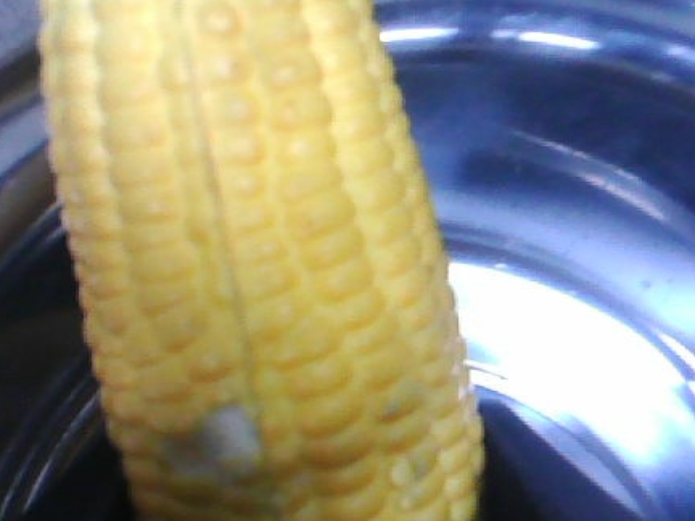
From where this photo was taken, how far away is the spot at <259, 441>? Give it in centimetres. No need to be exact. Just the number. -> 9
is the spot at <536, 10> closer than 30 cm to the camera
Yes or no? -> Yes
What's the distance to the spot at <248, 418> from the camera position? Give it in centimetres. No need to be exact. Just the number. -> 9
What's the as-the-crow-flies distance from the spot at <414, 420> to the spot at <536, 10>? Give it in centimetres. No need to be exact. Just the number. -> 9
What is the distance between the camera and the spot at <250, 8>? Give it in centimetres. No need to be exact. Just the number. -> 8
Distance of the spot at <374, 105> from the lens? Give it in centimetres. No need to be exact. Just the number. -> 9
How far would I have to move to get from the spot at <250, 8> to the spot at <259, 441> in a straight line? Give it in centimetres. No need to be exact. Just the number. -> 5
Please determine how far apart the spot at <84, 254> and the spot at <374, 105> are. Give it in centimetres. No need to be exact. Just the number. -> 4
